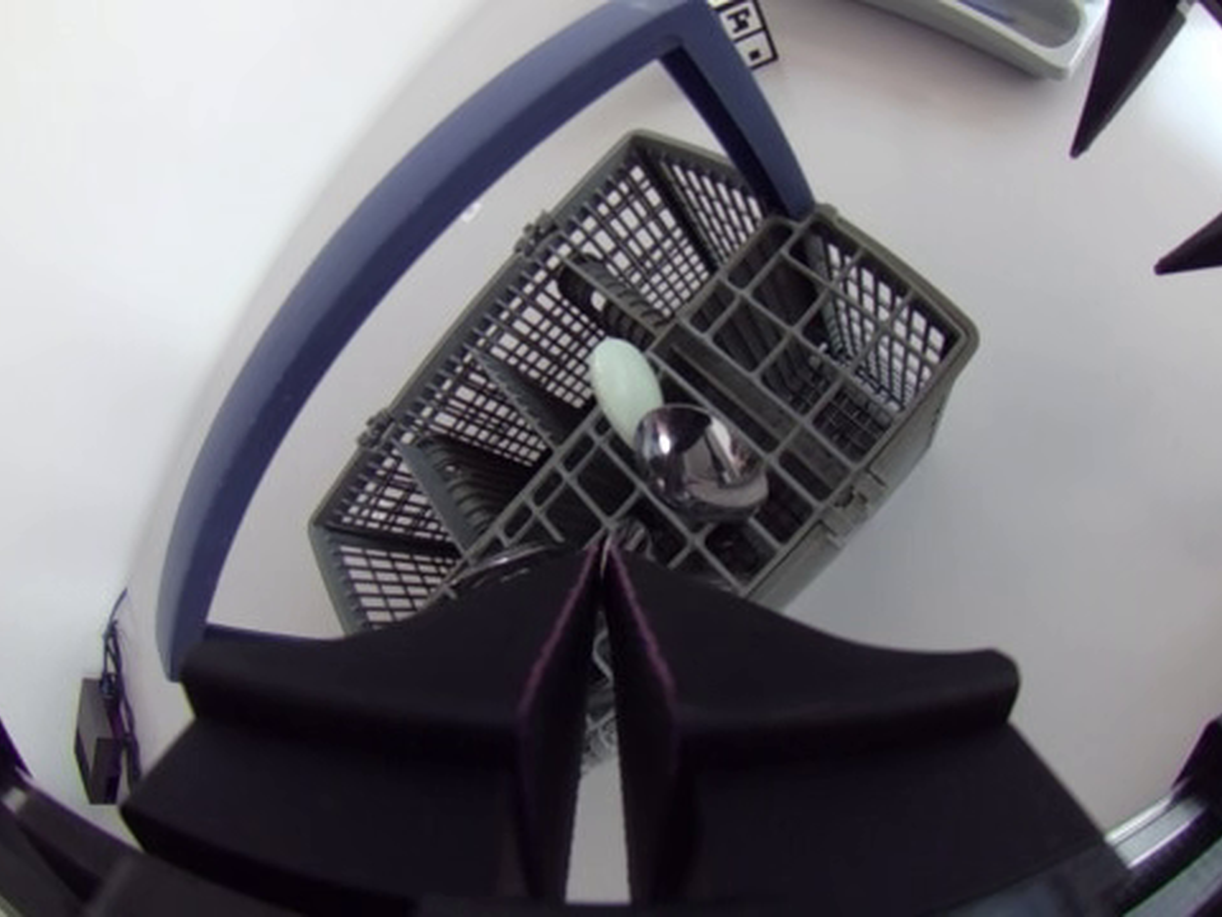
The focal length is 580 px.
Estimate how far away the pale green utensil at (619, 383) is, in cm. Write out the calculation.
True size ≈ 1.7 cm
Endpoints: (591, 354), (648, 412)
Apparent size = √((648 - 591)² + (412 - 354)²) = 81 px
Depth = focal length × true size / apparent size = 580 × 1.7 / 81 = 12.2 cm
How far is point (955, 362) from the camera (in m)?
0.129
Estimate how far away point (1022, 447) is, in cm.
20.9
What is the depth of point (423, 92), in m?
0.529
